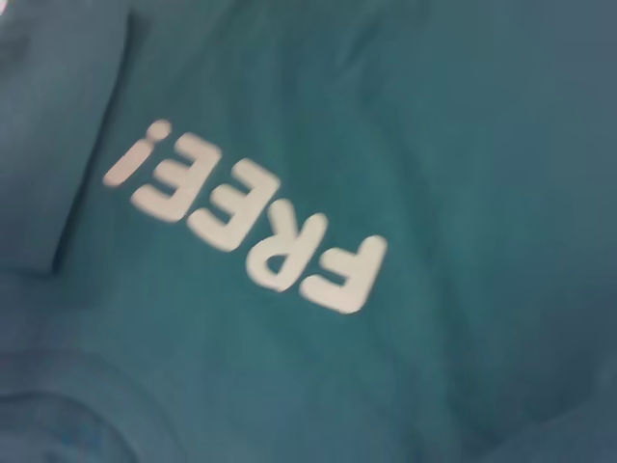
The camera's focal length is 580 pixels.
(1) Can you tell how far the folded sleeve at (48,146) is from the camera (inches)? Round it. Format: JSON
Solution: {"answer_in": 15}
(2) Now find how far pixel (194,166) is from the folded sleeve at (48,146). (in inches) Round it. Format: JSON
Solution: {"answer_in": 4}
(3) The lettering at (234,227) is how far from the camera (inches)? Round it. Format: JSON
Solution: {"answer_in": 13}
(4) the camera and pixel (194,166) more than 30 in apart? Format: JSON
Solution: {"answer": false}
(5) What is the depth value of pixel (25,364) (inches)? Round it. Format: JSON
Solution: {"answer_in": 13}
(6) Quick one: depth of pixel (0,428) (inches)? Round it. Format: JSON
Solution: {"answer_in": 12}
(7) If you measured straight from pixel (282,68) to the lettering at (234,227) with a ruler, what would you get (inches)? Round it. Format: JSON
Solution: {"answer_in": 4}
